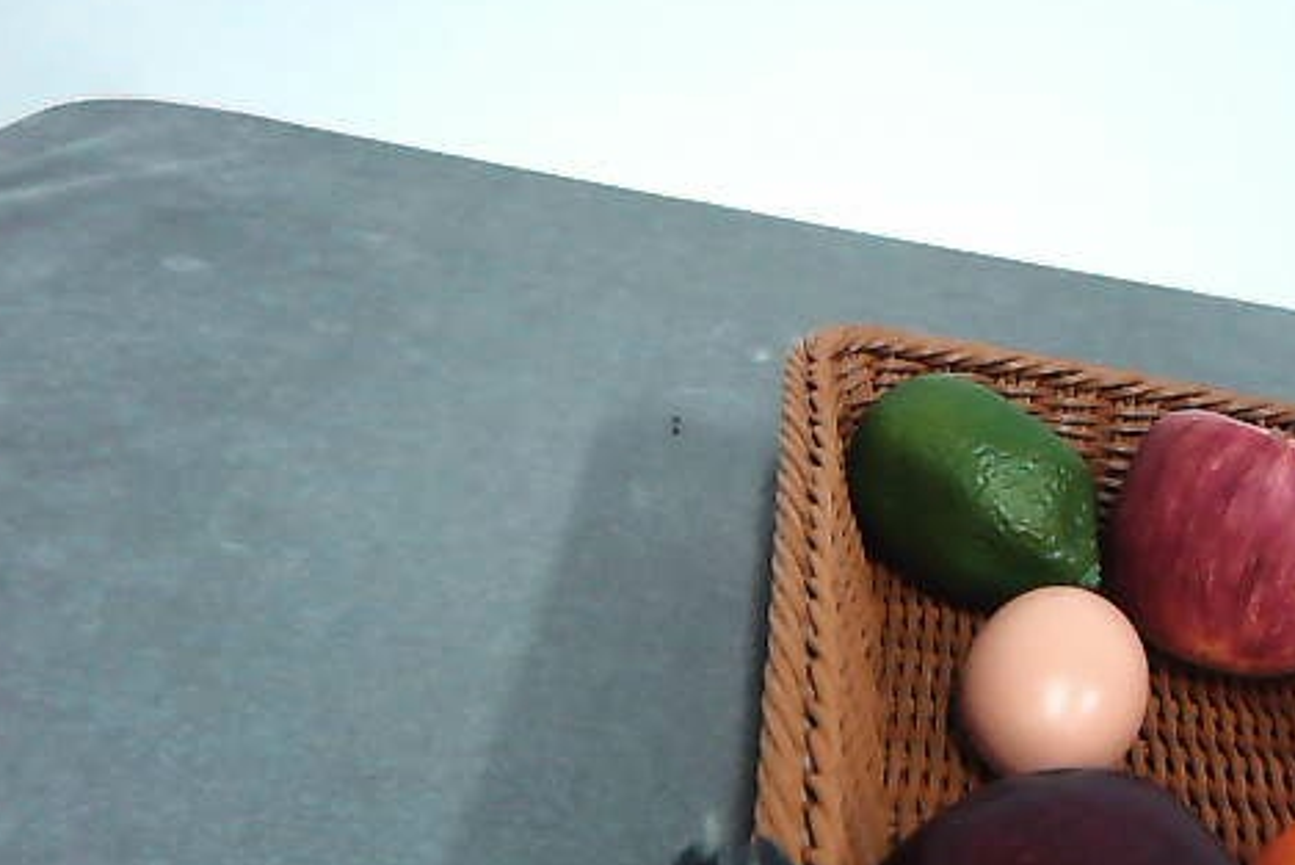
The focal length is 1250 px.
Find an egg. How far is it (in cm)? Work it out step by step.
Location: (1053, 683)
Edges: (962, 679), (1147, 679)
Apparent size = 1147 − 962 = 185 px
Real size ≈ 4.3 cm
Distance from the camera = focal length × real size / apparent size = 1250 × 4.3 / 185 = 29.1 cm
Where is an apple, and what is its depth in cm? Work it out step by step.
Location: (1249, 531)
Edges: (1216, 666), (1272, 432)
Apparent size = √((1272 − 1216)² + (666 − 432)²) = 241 px
Real size ≈ 6.4 cm
Distance from the camera = focal length × real size / apparent size = 1250 × 6.4 / 241 = 33.2 cm
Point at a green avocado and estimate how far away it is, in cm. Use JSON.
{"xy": [973, 498], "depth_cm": 35.0}
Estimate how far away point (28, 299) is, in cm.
46.6
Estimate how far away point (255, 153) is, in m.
0.654
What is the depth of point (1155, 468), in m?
0.349
